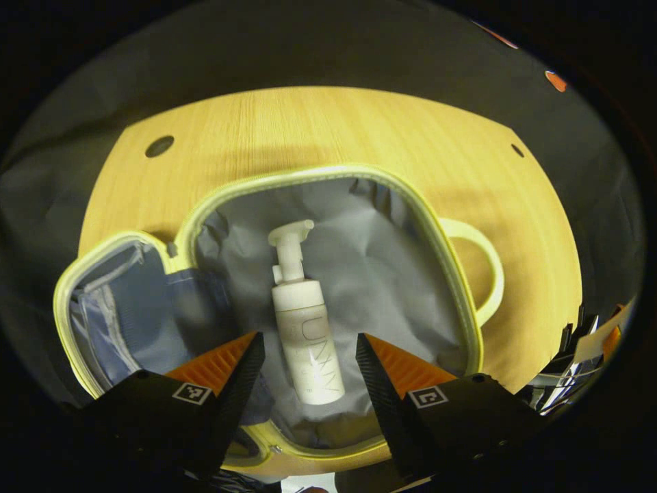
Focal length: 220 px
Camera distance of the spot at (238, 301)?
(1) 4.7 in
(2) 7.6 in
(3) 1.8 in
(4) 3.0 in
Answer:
(2) 7.6 in
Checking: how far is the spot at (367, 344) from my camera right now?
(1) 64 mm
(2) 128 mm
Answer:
(2) 128 mm
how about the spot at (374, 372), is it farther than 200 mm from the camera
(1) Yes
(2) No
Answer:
(2) No
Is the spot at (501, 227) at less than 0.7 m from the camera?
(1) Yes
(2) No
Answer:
(1) Yes
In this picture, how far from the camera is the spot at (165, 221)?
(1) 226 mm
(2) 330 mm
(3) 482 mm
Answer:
(1) 226 mm
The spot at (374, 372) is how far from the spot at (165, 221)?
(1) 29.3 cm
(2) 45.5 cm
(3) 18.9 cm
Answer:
(1) 29.3 cm
